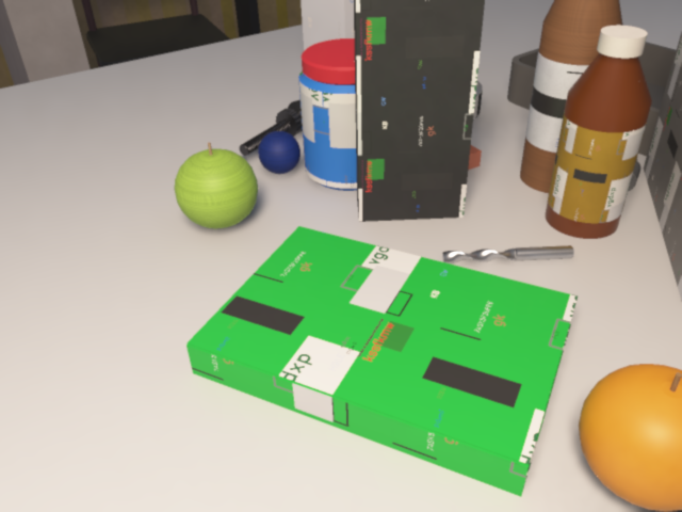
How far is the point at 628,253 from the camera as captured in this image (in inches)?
19.17

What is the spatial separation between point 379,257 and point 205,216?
0.484ft

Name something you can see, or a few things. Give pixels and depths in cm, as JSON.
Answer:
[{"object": "bolt", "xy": [283, 123], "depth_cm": 65.3}, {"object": "book", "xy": [395, 351], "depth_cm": 37.3}, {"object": "ball", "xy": [279, 153], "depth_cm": 57.8}]

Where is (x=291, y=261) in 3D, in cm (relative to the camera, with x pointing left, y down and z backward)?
(3.5, 0.4, -44.8)

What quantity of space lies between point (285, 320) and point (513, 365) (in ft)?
0.457

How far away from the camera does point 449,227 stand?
522 mm

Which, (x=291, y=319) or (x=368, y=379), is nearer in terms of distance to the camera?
(x=368, y=379)

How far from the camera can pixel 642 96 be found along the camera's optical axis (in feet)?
1.453

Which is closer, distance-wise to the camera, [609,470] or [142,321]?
[609,470]

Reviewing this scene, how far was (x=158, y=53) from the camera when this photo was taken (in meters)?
2.078

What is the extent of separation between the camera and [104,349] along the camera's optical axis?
0.419m

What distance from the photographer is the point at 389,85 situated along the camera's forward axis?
1.522 ft

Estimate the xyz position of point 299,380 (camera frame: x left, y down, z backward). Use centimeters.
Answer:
(2.3, 7.0, -35.7)

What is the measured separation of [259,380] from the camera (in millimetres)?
370

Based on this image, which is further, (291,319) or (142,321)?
(142,321)

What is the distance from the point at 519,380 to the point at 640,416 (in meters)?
0.074

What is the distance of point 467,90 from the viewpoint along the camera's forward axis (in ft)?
1.534

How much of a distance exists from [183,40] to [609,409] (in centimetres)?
216.3
